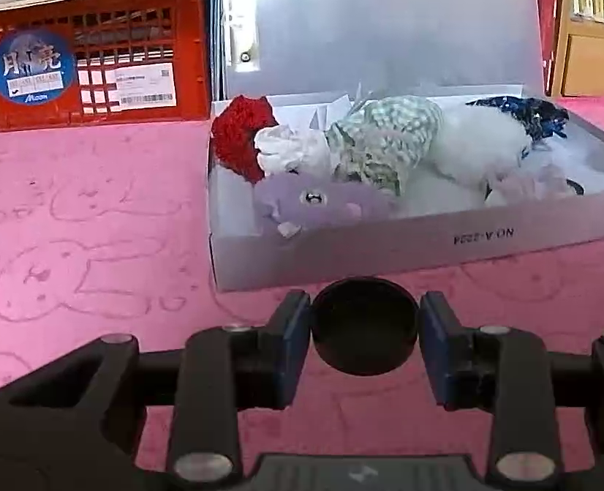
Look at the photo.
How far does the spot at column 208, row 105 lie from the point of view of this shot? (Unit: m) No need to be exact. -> 0.51 meters
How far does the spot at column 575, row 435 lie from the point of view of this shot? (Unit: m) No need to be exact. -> 0.19 meters
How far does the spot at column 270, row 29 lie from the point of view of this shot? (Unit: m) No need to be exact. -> 0.46 meters
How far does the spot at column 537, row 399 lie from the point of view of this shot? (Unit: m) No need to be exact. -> 0.08 meters
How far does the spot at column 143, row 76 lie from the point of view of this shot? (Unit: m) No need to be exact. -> 0.50 meters
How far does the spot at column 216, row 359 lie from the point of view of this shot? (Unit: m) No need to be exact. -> 0.09 meters
